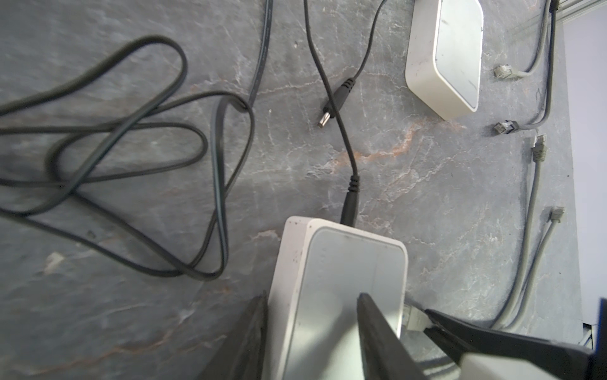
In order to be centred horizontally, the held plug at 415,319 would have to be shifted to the left.
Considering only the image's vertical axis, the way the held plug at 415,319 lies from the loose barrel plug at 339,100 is down.
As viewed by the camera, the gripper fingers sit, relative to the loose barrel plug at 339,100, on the left.
